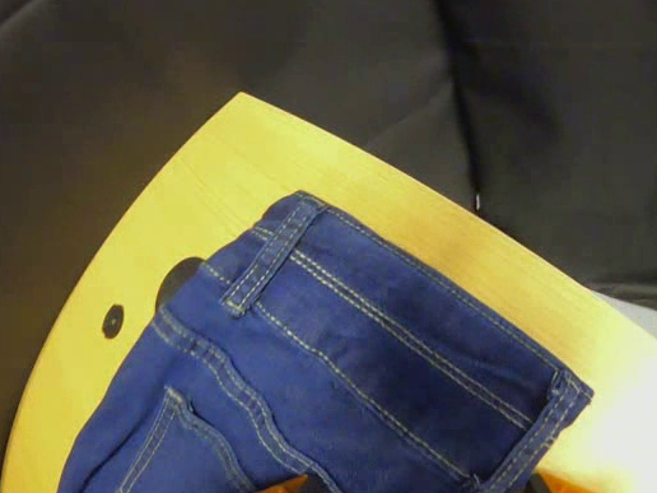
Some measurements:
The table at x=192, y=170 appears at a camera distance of 248 mm.
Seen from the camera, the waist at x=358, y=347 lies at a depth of 149 mm.
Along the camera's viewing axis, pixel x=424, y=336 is 143 mm out.
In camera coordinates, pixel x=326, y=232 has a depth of 172 mm.
